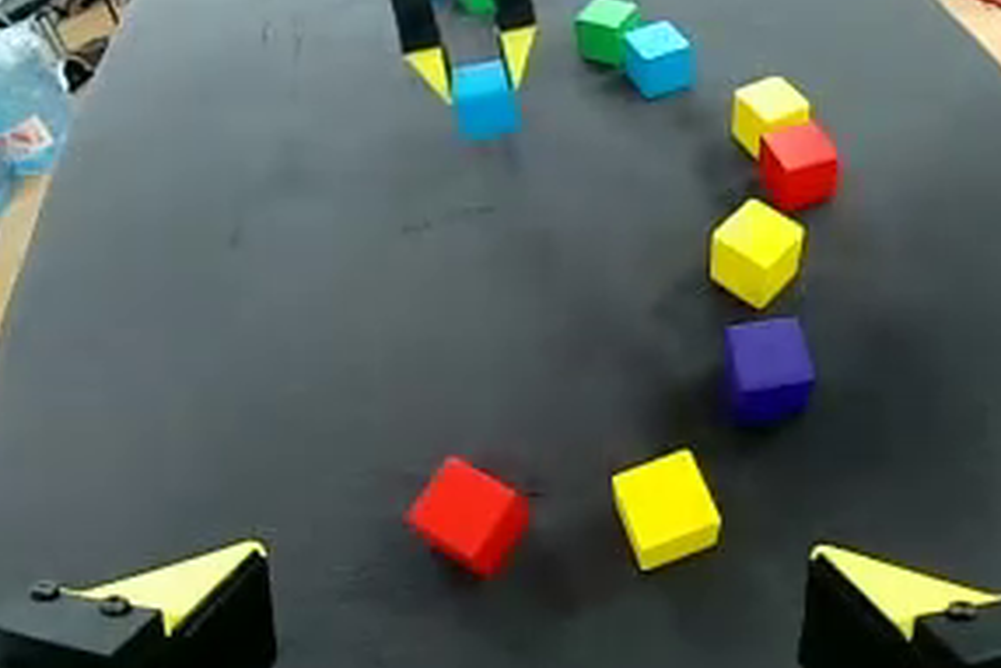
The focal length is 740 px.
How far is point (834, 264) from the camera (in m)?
0.332
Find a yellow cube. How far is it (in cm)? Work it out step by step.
Position in the image: (666, 508)
Edges: (623, 525), (708, 493)
Apparent span = √((708 − 623)² + (525 − 493)²) = 91 px
Actual span ≈ 3.2 cm
Distance from the camera = focal length × actual span / apparent span = 740 × 3.2 / 91 = 26.0 cm
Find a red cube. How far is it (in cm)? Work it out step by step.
Position in the image: (467, 515)
Edges: (428, 489), (513, 545)
Apparent span = √((513 − 428)² + (545 − 489)²) = 102 px
Actual span ≈ 3.7 cm
Distance from the camera = focal length × actual span / apparent span = 740 × 3.7 / 102 = 26.8 cm
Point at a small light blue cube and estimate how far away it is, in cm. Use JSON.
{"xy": [659, 54], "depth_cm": 39.9}
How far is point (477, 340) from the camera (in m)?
0.336
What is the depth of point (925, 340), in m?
0.298
